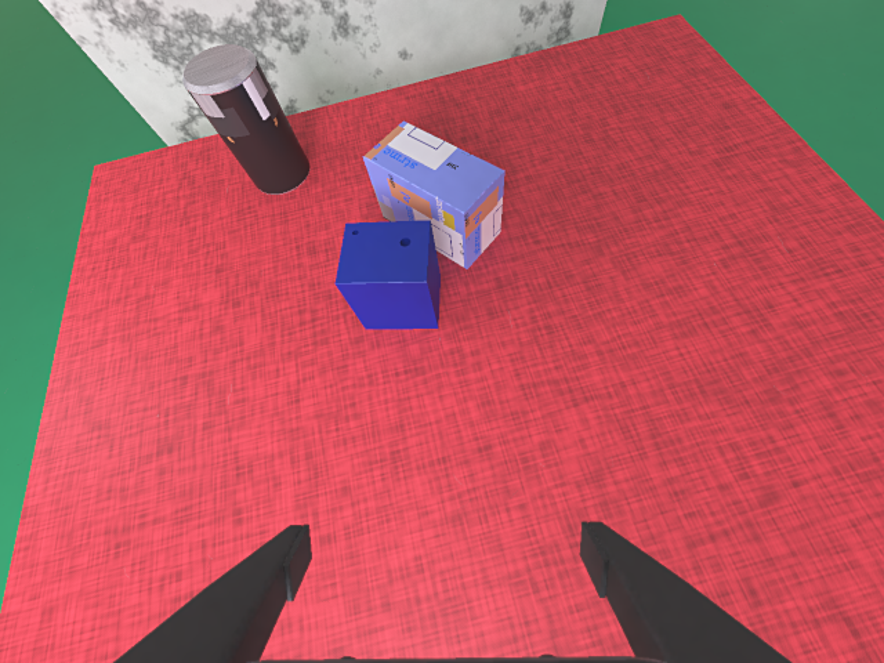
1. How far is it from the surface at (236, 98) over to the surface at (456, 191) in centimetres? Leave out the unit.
21.0
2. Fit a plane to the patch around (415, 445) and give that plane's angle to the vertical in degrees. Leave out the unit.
90
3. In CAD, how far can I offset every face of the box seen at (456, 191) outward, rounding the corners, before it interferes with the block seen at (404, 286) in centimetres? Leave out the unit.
2.0
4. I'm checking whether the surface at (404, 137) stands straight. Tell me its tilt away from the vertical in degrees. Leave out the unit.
90
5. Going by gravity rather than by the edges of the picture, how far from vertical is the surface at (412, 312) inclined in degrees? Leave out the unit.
0
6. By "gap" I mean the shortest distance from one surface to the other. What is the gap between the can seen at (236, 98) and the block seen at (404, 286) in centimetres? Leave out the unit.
15.4
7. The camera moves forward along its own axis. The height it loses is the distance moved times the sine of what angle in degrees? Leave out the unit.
65
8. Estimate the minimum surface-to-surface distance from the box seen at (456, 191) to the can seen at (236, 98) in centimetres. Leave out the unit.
11.0
